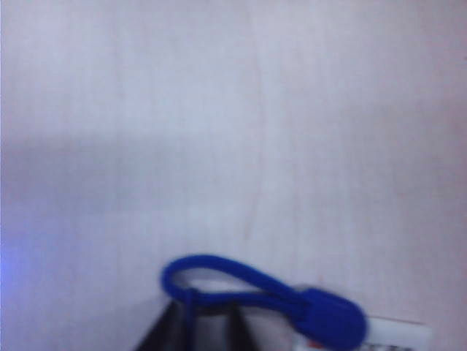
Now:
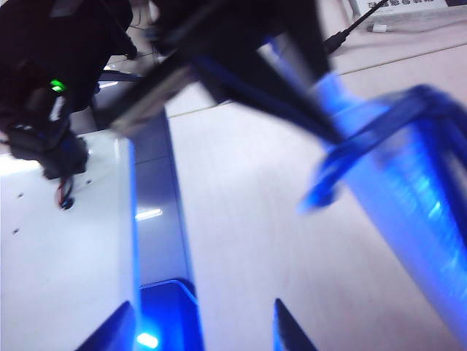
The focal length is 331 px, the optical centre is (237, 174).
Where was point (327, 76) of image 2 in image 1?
moved
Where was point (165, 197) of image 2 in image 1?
out of view
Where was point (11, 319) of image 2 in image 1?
out of view
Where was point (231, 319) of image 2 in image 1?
out of view
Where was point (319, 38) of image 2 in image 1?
moved
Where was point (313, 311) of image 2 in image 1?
out of view
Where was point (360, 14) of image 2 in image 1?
out of view
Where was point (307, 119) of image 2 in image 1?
moved
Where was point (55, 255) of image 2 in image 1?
out of view
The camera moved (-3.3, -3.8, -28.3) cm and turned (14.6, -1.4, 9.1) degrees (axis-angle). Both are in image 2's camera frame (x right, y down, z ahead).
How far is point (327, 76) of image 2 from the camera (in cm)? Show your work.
Same point in image 1: it moved, so can't triangulate
Estimated depth ~ 14.7 cm
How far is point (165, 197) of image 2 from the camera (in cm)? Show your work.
Same point in image 1: out of view, so can't triangulate
Estimated depth ~ 43.2 cm
